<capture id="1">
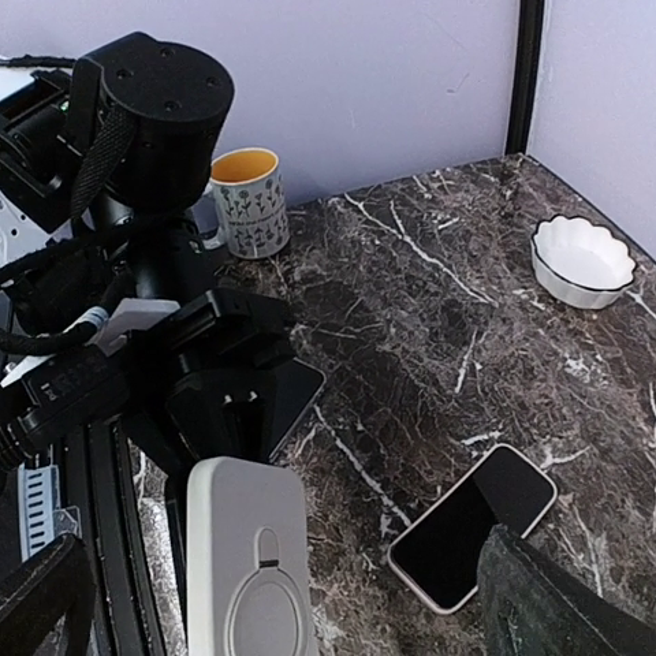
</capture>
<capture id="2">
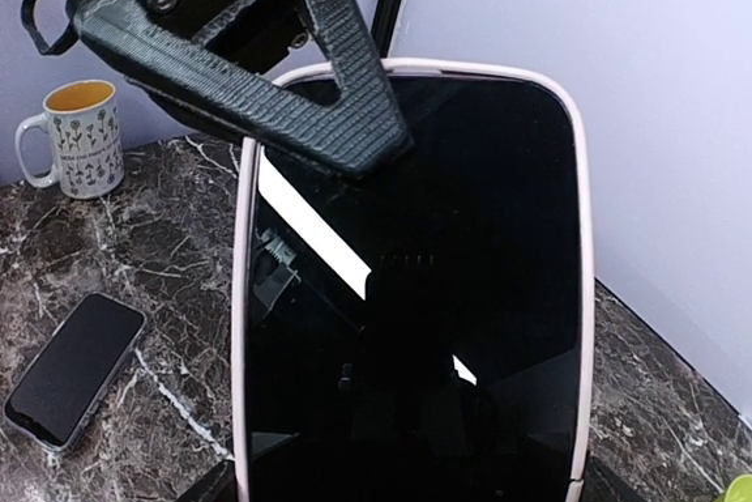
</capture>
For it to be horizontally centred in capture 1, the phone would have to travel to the left.
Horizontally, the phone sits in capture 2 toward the left.
